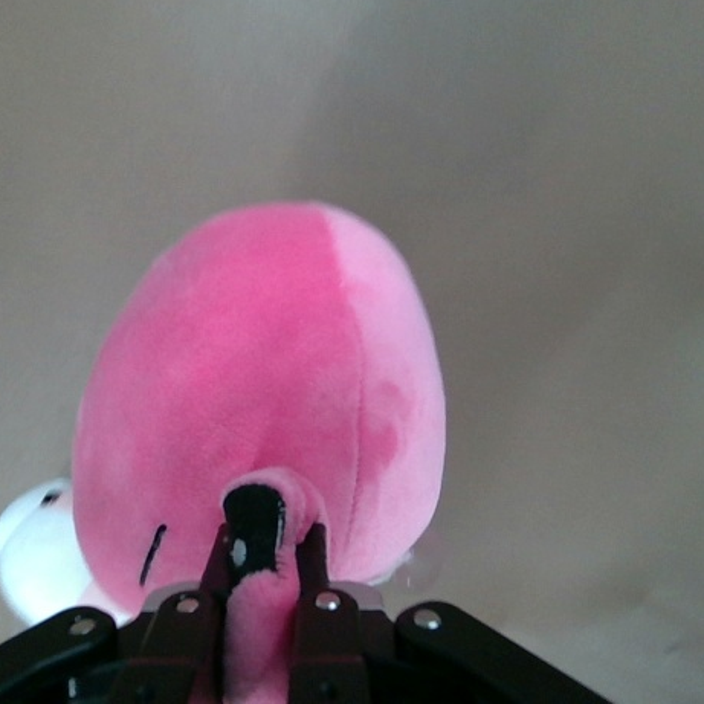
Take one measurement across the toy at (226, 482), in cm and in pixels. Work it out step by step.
Real size ≈ 14.5 cm
Opposite edges: (132, 610), (396, 253)
Size in pixels = √((396 - 132)² + (610 - 253)²) = 444 px
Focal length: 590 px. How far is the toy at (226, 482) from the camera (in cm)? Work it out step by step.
Depth = focal length × real size / size in pixels = 590 × 14.5 / 444 = 19.3 cm
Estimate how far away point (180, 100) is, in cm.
42.7
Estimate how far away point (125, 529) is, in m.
0.180
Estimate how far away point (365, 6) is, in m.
0.411
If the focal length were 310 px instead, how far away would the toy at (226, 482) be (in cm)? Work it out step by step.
Depth = focal length × real size / size in pixels = 310 × 14.5 / 444 = 10.1 cm
